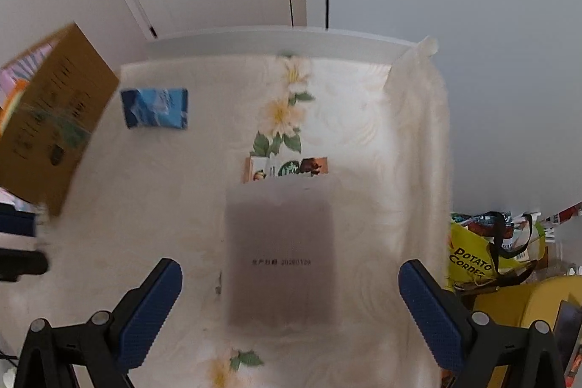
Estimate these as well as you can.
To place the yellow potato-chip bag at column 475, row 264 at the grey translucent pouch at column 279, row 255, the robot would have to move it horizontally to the left in the image.
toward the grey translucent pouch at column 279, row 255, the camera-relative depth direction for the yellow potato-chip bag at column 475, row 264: closer
